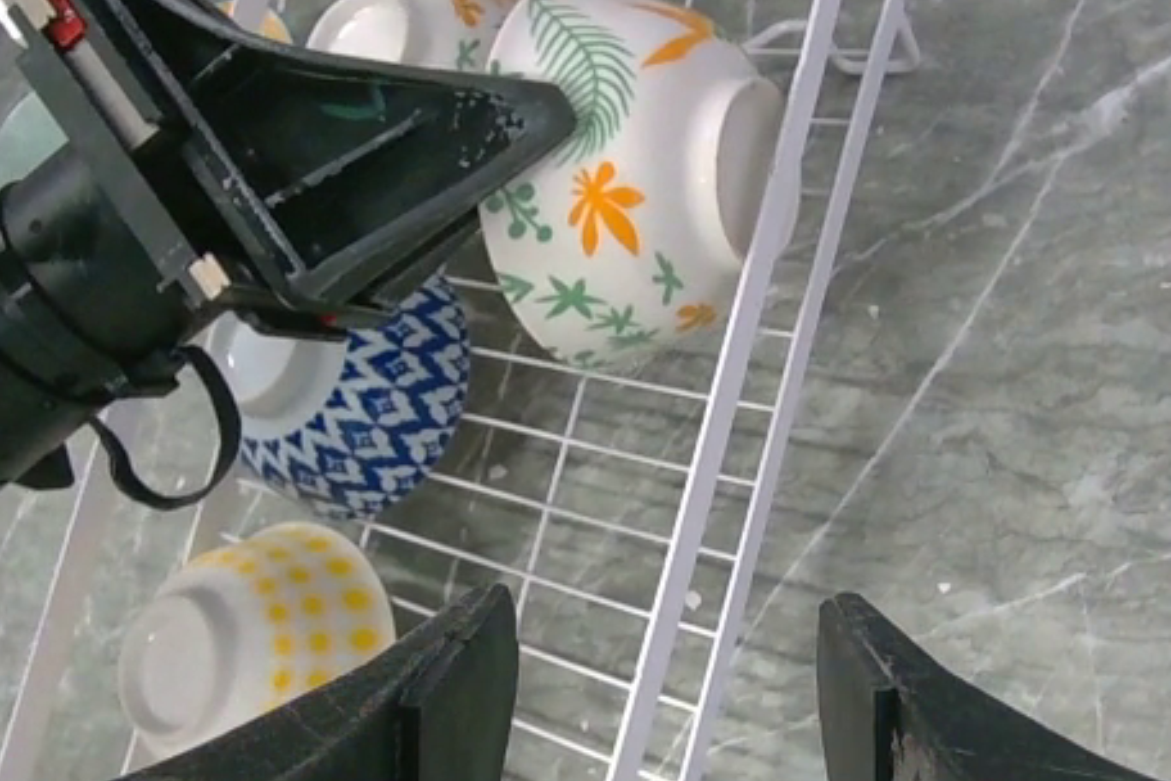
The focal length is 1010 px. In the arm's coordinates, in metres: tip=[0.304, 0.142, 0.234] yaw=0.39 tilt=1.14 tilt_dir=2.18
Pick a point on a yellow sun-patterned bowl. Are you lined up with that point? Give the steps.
Yellow sun-patterned bowl: pixel (278, 612)
Going straight down, the gripper lands at: (977, 656)
Error right in the image ≈ -0.234 m
Error up in the image ≈ 0.015 m
Image right, in the arm's axes = (cos(yaw), sin(yaw)) = (cos(0.39), sin(0.39)) = (0.925, 0.380)
Image up, in the arm's axes = (-sin(yaw), cos(yaw)) = (-0.380, 0.925)
Move = error right × image right + error up × image up = -0.234 × (0.925, 0.380) + 0.015 × (-0.380, 0.925) = (-0.222, -0.075) m
Target = tip + move = (0.304, 0.142) + (-0.222, -0.075) = (0.082, 0.067) m
Distance to move = √((-0.222)² + (-0.075)²) = 0.234 m
Lined up (within 0.02 m)? 0.234 ≥ 0.02, so no
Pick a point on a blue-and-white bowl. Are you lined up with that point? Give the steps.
Blue-and-white bowl: pixel (345, 420)
Going straight down, the gripper lands at: (977, 656)
Error right in the image ≈ -0.210 m
Error up in the image ≈ 0.086 m
Image right, in the arm's axes = (cos(yaw), sin(yaw)) = (cos(0.39), sin(0.39)) = (0.925, 0.380)
Image up, in the arm's axes = (-sin(yaw), cos(yaw)) = (-0.380, 0.925)
Move = error right × image right + error up × image up = -0.210 × (0.925, 0.380) + 0.086 × (-0.380, 0.925) = (-0.227, 0.000) m
Target = tip + move = (0.304, 0.142) + (-0.227, 0.000) = (0.077, 0.142) m
Distance to move = √((-0.227)² + 0.000²) = 0.227 m
Lined up (within 0.02 m)? 0.227 ≥ 0.02, so no
